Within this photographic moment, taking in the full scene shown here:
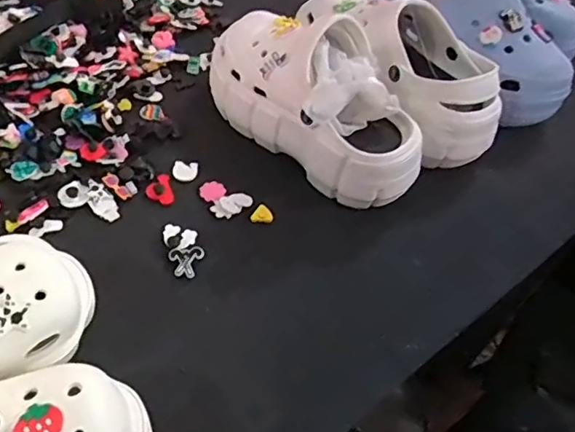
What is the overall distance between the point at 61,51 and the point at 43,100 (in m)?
0.090

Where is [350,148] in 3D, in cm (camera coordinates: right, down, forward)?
(5.5, -6.0, 48.2)

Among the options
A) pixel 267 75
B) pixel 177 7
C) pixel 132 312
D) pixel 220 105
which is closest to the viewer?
pixel 132 312

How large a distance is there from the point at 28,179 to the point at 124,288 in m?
0.152

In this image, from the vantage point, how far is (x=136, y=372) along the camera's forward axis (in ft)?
1.486

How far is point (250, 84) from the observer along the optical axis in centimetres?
54.0

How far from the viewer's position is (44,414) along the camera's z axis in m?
0.305

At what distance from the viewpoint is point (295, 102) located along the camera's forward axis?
1.651 ft

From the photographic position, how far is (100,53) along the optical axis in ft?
2.061

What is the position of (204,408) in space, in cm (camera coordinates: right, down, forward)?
(-6.9, 15.8, 44.5)

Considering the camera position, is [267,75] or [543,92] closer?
[267,75]

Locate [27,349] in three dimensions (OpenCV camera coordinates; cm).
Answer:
(-16.9, 8.7, 34.7)

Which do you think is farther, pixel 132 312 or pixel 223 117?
pixel 223 117

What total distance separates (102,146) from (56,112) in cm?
7.5

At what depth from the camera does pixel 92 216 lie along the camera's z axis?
494 millimetres

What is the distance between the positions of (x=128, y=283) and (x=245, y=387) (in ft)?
0.442

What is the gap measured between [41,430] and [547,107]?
0.585 meters

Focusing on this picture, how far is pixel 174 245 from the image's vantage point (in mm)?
479

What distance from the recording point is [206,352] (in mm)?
450

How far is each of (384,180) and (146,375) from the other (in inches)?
10.54

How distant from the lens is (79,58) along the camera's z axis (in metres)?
0.626

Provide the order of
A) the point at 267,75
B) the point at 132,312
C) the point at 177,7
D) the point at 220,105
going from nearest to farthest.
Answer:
the point at 132,312
the point at 267,75
the point at 220,105
the point at 177,7

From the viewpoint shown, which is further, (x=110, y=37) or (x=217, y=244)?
(x=110, y=37)
